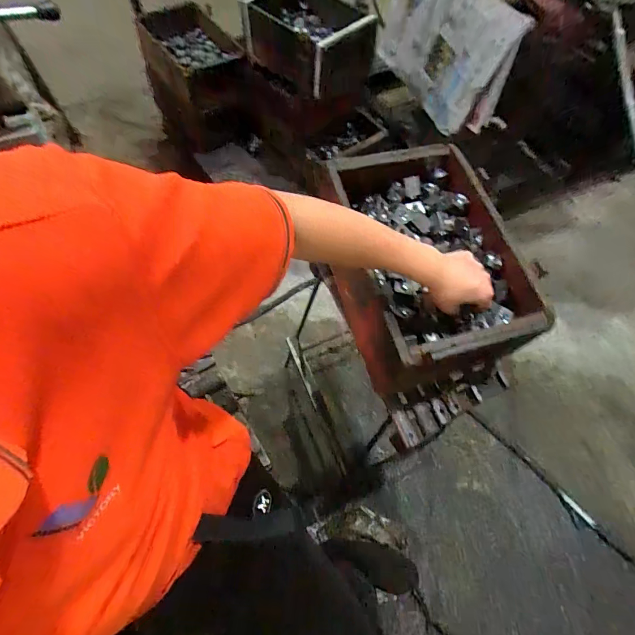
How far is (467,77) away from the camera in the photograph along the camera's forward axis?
4.331ft

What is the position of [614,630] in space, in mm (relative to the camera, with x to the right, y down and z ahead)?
(812, 854, 1036)

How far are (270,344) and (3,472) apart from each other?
1.25 m

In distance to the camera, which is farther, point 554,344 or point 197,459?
point 554,344

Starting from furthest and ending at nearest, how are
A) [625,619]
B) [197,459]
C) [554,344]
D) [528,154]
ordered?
[528,154]
[554,344]
[625,619]
[197,459]

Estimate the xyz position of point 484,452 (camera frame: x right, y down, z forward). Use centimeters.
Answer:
(56.6, 45.7, 128.4)

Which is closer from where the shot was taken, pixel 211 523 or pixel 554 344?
pixel 211 523

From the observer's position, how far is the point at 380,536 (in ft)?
3.11

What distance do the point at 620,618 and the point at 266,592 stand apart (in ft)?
3.79

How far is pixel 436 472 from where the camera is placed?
125.8 cm

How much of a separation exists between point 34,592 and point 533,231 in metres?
2.00

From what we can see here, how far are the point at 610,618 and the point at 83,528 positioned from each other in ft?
4.75

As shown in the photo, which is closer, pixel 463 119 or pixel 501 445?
pixel 501 445

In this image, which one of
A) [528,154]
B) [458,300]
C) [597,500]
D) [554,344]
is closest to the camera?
[458,300]

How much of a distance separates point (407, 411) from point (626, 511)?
1157 millimetres

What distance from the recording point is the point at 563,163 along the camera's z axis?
1557mm

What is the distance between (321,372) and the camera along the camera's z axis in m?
1.33

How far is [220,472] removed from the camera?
1.628 ft

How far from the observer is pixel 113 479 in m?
0.23

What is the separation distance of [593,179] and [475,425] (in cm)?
114.7

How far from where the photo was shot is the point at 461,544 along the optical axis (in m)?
1.19

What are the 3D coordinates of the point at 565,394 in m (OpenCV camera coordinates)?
(0.909, 0.284, 1.394)

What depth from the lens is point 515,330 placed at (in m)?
0.51
